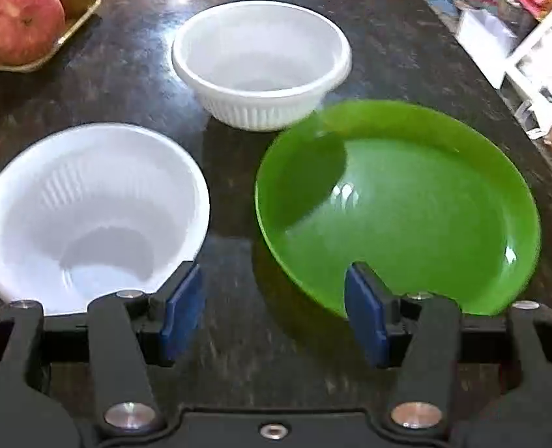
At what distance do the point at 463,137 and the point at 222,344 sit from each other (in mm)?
229

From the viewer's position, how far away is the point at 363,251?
0.302m

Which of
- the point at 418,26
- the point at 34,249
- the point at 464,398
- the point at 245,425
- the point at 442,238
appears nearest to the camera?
the point at 245,425

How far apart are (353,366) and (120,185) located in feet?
0.583

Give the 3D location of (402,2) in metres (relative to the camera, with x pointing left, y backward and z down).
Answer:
(-0.148, -0.507, -0.254)

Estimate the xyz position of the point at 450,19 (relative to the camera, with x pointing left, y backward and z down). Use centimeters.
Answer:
(-99.1, -243.1, -112.9)

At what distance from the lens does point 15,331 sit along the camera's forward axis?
83 millimetres

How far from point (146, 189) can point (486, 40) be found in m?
1.972

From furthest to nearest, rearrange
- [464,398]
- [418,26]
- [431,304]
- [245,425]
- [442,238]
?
[418,26]
[442,238]
[464,398]
[431,304]
[245,425]

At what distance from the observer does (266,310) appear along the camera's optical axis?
0.910 feet

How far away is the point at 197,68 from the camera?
354mm

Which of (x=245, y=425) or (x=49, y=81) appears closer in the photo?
(x=245, y=425)

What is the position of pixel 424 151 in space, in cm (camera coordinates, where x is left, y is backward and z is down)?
(-11.3, -35.4, -5.3)

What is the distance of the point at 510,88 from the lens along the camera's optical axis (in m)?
1.967

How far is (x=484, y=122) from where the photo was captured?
15.09 inches

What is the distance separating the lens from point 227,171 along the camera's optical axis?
0.341 meters

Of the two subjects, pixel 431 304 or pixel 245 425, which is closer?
pixel 245 425

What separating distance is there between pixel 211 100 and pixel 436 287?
7.58 inches

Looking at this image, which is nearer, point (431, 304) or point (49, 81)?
point (431, 304)

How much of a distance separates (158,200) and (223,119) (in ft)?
0.296

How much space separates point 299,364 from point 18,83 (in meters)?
0.357

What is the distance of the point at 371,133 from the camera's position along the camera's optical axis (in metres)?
0.358

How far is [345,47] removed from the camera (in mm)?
332
